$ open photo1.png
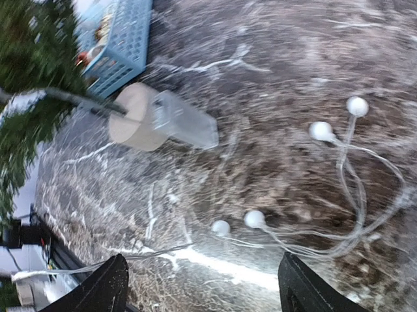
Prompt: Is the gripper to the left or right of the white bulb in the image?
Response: Left.

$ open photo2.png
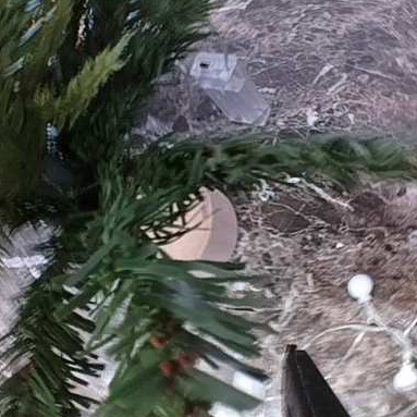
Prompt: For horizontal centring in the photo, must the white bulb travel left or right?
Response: Left.

